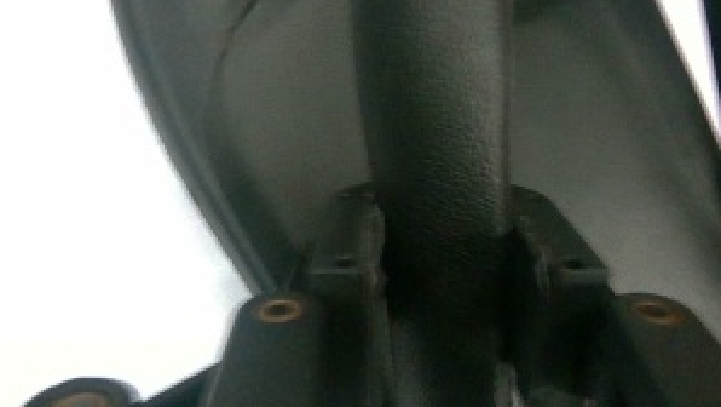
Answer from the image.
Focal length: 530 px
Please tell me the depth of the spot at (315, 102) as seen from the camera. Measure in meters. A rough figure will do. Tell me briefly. 0.12 metres from the camera.
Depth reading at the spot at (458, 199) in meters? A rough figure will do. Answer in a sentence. It's roughly 0.09 metres from the lens.
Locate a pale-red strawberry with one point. I'd need a view that shows the pale-red strawberry, and this one doesn't.
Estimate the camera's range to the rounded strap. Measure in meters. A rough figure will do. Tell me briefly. Somewhere near 0.09 metres.
